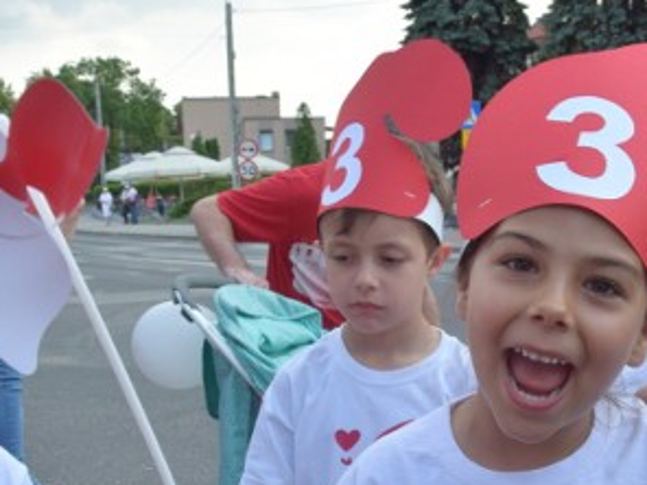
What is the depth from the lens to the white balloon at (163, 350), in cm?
313.3
